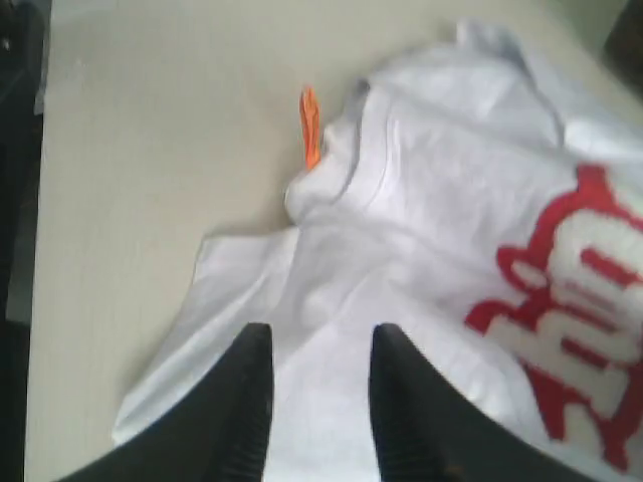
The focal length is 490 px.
nearer of the tag located at (310, 127) and point (618, 37):
tag located at (310, 127)
nearer of point (185, 245) and point (416, 458):
point (416, 458)
nearer of point (231, 431) and point (82, 62):
point (231, 431)
nearer of point (304, 218) and point (478, 369):
point (478, 369)
estimated 3D distance, the tag located at (310, 127) to point (618, 37) (centimeters):
25.3
direct distance point (185, 245)–point (416, 458) (centimeters):
25.3
